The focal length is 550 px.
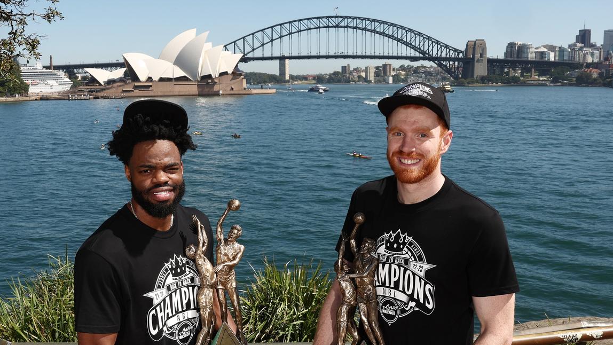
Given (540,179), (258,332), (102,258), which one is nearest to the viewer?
(102,258)

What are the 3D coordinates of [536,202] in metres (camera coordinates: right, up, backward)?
(9.49, -1.22, -22.63)

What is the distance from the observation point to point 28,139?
155 ft

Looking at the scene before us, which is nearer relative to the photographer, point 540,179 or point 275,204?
point 275,204

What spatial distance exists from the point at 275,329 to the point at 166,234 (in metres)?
3.22

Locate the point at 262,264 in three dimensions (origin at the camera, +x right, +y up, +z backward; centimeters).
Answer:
(-116, -242, -1453)

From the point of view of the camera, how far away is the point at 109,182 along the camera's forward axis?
1106 inches

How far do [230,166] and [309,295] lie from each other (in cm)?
2678

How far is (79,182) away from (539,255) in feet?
72.3

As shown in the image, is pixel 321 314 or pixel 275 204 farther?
pixel 275 204

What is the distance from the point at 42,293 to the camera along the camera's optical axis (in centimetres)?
591

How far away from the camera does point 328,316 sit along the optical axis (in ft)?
8.10

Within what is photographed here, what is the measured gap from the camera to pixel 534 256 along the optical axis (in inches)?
627

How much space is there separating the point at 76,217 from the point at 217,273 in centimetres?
2030

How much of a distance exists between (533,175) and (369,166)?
342 inches

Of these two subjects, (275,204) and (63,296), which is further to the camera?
(275,204)

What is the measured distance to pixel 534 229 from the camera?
18.6 m

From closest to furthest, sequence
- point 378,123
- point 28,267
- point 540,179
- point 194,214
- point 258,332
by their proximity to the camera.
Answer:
point 194,214, point 258,332, point 28,267, point 540,179, point 378,123

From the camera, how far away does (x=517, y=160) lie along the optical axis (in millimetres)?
33427

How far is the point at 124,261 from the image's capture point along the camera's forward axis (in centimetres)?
209

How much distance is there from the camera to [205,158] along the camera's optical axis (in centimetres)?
3457

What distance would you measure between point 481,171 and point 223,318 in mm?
29374

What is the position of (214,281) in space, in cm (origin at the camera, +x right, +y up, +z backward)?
(-39, -46, -232)
